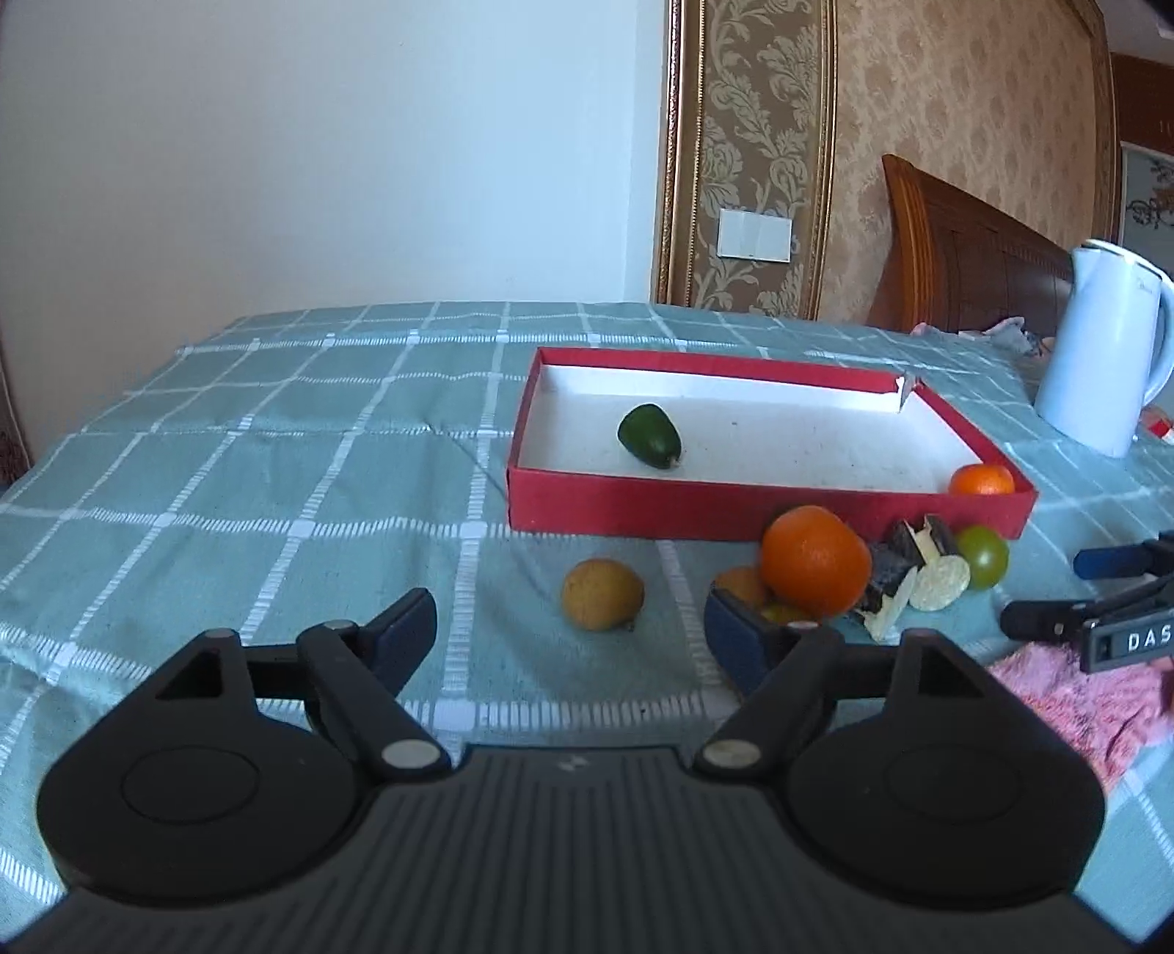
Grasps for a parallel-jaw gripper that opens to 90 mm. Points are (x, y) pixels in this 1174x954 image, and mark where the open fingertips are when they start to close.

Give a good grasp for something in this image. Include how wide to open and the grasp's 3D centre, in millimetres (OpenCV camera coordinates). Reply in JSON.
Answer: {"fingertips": [[548, 593], [654, 601]], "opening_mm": 41, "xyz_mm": [12, 52, 209]}

